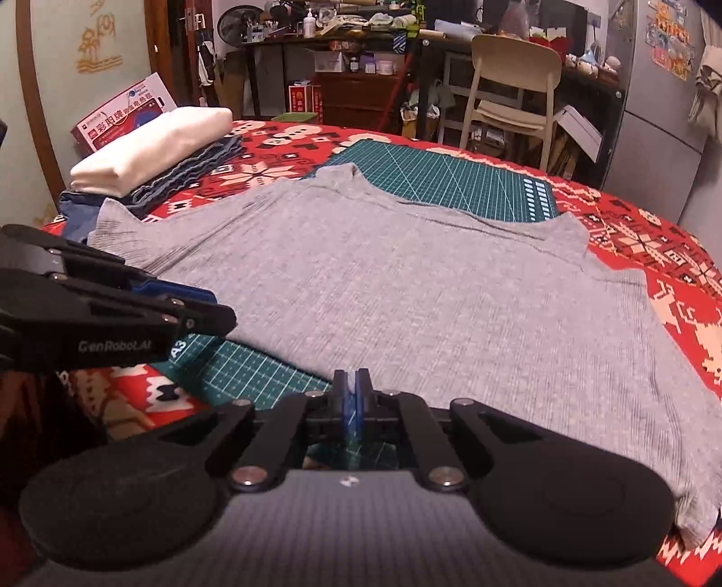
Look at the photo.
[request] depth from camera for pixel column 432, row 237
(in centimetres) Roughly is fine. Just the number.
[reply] 26
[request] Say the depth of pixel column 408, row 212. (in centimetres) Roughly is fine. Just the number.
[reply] 28
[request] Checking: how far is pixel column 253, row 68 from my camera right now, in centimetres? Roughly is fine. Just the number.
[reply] 181
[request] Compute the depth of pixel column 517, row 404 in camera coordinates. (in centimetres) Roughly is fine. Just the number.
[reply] 15
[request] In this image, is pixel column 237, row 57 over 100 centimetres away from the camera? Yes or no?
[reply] Yes
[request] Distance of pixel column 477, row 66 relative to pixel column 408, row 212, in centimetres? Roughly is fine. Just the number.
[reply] 109
